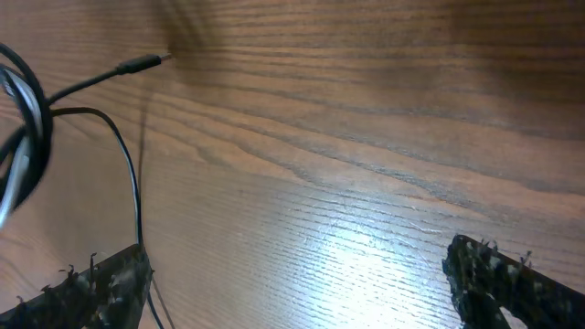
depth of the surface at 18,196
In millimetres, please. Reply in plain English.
The camera sees the surface at 18,196 at a depth of 149 millimetres.
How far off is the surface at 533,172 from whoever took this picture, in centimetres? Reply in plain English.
The surface at 533,172 lies at roughly 14.6 centimetres from the camera.
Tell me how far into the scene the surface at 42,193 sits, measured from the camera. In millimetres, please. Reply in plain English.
Along the camera's viewing axis, the surface at 42,193 is 398 millimetres out.
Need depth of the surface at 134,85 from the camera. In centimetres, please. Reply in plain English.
Seen from the camera, the surface at 134,85 lies at a depth of 28.0 centimetres.
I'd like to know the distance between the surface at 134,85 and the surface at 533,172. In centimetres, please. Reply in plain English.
distance from the surface at 134,85 to the surface at 533,172 is roughly 31.0 centimetres
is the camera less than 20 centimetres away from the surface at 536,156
yes
